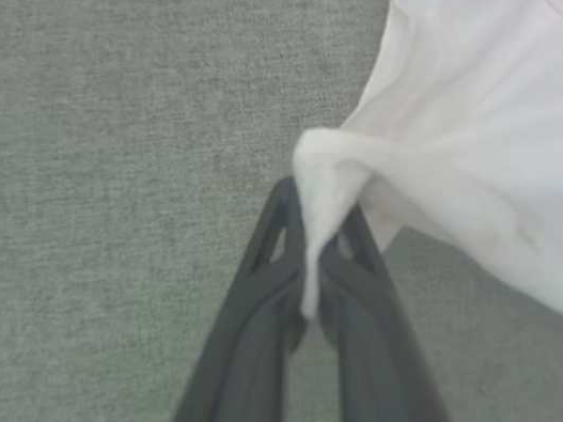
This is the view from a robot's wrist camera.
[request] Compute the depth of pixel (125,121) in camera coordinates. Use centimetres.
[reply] 15.1
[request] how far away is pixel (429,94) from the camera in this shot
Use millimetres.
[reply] 136
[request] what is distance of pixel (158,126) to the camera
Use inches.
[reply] 5.9
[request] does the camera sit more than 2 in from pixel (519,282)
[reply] Yes
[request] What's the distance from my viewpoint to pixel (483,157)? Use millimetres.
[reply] 128
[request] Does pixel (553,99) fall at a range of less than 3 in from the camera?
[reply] No
